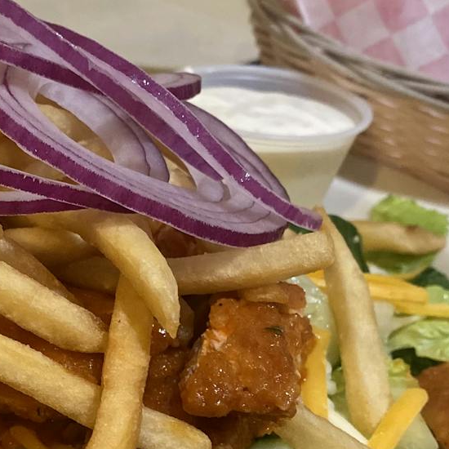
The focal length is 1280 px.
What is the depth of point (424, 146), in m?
0.385
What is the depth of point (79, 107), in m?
0.266
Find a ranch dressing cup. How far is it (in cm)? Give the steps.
Pixel: (288, 122)
Edge pixels: (202, 72), (345, 156)
Apparent span = sqrt((345 - 202)^2 + (156 - 72)^2) = 166 px
Actual span: about 4.8 cm
Distance from the camera = focal length * actual span / apparent span = 1280 * 4.8 / 166 = 37.0 cm
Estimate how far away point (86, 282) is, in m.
0.266
